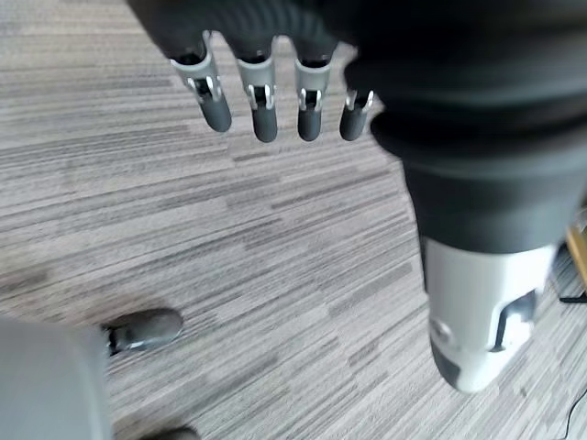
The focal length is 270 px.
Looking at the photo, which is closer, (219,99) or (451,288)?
(451,288)

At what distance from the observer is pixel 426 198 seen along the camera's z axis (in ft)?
0.224

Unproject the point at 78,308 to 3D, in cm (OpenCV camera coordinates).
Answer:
(-38.0, 15.6, 46.9)

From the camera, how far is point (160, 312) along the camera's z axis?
514 millimetres

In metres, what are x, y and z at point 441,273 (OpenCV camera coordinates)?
(0.041, 0.016, 0.079)

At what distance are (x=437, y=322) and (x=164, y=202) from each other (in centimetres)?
57.7

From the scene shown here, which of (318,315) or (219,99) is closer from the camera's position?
(219,99)

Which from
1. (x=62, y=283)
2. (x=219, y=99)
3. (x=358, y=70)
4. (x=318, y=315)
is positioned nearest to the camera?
(x=358, y=70)

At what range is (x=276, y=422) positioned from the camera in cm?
56.8

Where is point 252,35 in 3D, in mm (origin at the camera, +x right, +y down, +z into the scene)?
(-14, -52, 79)

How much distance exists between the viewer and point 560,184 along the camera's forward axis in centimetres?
5.3

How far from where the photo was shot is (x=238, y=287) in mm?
590

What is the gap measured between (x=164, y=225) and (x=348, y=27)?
1.871ft

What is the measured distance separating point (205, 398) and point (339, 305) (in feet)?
1.125

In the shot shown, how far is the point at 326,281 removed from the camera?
2.207 ft

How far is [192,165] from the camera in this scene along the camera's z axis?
602 mm

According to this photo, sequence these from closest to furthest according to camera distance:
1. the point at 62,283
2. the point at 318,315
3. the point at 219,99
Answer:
the point at 219,99
the point at 62,283
the point at 318,315

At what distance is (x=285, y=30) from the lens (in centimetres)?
7.3

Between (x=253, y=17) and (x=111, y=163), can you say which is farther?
(x=111, y=163)

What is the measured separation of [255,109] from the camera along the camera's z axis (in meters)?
0.150

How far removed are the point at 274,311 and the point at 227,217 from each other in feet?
0.771

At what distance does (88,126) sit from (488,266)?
0.685 metres

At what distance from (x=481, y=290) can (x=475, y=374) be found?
0.135 ft
